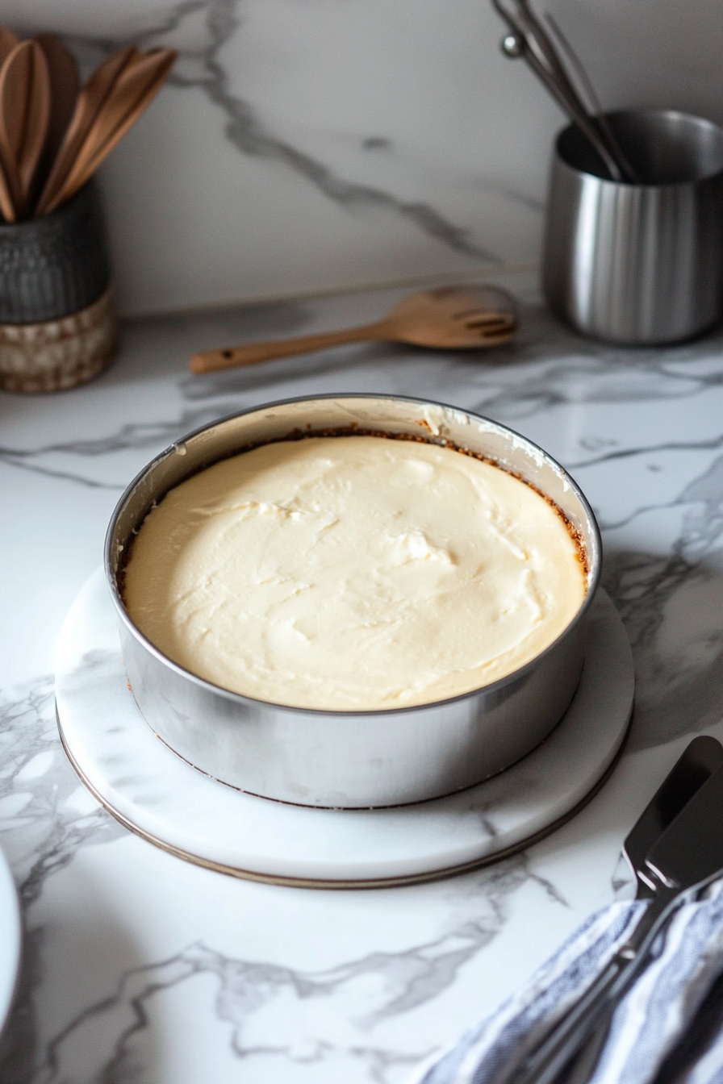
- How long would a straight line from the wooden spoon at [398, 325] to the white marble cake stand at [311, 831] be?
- 44.8cm.
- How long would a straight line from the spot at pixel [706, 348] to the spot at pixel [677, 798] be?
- 44.4cm.
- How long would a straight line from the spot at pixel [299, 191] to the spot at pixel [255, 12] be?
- 13.6cm.
